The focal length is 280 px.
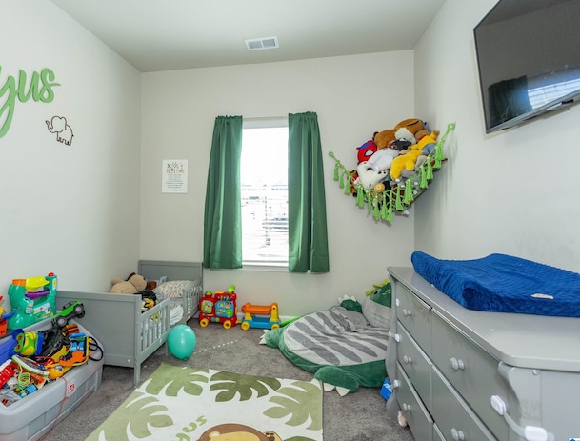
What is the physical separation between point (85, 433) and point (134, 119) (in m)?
2.74

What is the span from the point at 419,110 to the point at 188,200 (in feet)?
8.14

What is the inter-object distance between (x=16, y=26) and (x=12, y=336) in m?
1.92

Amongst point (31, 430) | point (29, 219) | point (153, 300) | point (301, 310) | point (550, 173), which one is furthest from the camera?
point (301, 310)

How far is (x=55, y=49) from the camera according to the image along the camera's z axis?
207 cm

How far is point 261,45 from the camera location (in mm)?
2581

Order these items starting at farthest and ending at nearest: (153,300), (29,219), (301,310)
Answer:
(301,310) > (153,300) > (29,219)

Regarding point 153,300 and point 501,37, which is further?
point 153,300

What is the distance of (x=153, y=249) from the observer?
124 inches

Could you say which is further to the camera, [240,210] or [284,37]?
[240,210]

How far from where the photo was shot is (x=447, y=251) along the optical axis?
204 cm

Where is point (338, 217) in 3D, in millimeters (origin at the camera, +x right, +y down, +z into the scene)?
(489, -30, 2866)

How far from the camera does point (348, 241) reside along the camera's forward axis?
286cm

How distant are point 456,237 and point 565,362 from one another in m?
1.47

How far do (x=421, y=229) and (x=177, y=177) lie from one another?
2526 millimetres

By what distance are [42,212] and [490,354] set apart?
260 centimetres

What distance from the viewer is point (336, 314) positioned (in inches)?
102

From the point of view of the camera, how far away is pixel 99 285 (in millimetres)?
2558

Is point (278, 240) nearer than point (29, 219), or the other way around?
point (29, 219)

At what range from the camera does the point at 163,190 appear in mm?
3113

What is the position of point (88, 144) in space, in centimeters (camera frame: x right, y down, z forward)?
(-172, -65, 240)

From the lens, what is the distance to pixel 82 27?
7.55 feet

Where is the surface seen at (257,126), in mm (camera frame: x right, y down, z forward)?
(-344, -1003, 3005)
